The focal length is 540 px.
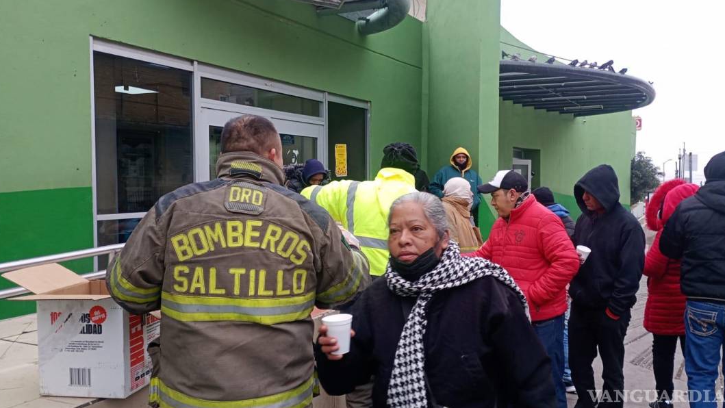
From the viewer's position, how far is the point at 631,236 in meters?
4.08

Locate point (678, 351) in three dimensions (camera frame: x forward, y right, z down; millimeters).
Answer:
(6710, 4000, 1866)

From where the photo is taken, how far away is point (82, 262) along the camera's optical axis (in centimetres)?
500

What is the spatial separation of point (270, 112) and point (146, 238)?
5.29m

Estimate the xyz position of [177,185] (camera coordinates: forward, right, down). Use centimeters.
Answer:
(604, -206, -21)

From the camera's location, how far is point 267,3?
6.91m

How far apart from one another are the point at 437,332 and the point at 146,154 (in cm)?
449

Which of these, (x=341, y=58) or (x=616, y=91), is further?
(x=616, y=91)

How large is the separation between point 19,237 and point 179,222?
3160 mm

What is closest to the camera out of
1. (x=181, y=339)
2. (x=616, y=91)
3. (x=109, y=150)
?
(x=181, y=339)

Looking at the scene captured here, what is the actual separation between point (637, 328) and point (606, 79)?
581 centimetres

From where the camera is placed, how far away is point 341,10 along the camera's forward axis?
7820 millimetres

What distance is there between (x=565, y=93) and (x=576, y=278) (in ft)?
31.9

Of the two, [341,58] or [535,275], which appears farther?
[341,58]

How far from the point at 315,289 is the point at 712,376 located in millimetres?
3325

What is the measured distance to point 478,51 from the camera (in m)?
9.42

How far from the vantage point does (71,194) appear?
15.9 feet

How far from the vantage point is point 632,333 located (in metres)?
7.23

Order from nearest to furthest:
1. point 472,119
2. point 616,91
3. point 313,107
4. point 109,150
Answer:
point 109,150 → point 313,107 → point 472,119 → point 616,91

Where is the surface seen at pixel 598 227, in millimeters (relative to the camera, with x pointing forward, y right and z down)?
(4279, 1893, 190)

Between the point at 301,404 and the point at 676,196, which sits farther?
the point at 676,196

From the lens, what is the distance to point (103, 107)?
5.18 metres

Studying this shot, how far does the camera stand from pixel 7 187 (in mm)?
4386
